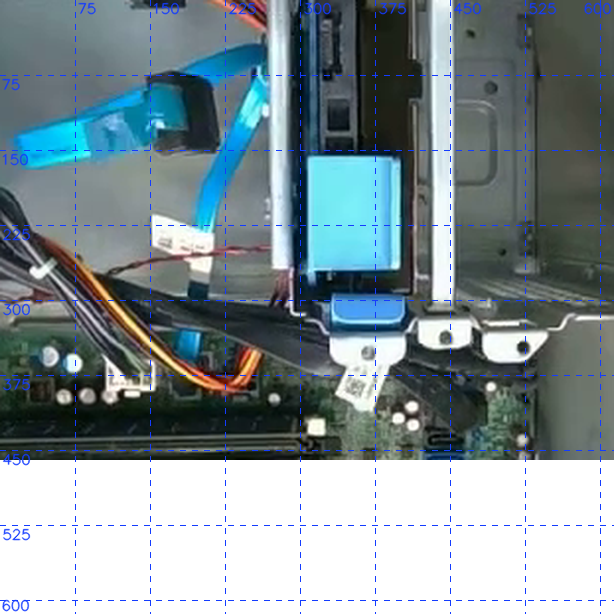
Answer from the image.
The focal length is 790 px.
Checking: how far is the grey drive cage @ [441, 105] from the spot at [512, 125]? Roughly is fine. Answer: They're about 16 cm apart.
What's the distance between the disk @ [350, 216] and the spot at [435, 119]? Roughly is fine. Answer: ~3 cm
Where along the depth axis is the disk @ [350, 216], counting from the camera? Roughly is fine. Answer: Roughly 18 cm.
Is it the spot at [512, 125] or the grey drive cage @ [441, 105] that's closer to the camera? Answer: the grey drive cage @ [441, 105]
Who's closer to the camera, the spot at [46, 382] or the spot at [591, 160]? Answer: The spot at [591, 160] sits closer.
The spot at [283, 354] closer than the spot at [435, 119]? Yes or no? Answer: no
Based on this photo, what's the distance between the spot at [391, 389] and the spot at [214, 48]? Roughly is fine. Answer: roughly 16 cm
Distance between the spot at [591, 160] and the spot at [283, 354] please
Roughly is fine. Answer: Around 12 cm.
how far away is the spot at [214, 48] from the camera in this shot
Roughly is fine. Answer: The spot at [214, 48] sits about 34 cm away.
